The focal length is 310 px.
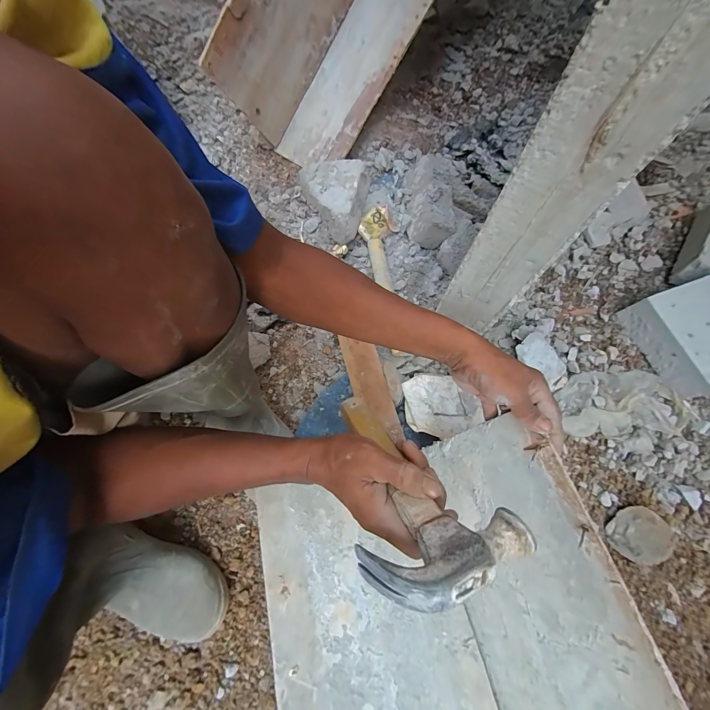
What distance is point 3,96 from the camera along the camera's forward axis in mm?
107

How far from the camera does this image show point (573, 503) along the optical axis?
0.314m

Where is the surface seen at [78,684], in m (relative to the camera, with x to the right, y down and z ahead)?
(-0.384, 0.457, 0.426)

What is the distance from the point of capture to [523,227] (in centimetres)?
31.0

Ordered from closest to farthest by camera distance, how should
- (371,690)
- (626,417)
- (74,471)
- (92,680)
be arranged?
(74,471), (371,690), (92,680), (626,417)

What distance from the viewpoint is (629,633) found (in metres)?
0.273

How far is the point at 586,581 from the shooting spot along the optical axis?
0.990 ft

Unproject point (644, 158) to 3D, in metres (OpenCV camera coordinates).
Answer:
(0.205, -0.139, 0.217)

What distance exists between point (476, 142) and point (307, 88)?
0.455m

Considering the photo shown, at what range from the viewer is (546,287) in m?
0.699

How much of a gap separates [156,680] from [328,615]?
294mm

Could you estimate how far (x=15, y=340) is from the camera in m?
0.168

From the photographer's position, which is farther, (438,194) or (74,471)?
(438,194)

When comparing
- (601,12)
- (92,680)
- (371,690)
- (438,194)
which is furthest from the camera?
(438,194)

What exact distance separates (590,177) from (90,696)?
2.763ft

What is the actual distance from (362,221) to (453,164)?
34.0 cm

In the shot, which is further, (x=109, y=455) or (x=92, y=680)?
(x=92, y=680)

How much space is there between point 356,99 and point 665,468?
3.256ft

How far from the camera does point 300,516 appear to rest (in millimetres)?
404

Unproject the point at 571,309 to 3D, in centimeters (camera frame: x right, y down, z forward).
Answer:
(47.3, -10.0, 67.0)

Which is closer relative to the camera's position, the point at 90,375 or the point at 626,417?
the point at 90,375

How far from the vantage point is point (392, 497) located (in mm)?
267

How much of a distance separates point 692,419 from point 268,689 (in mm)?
848
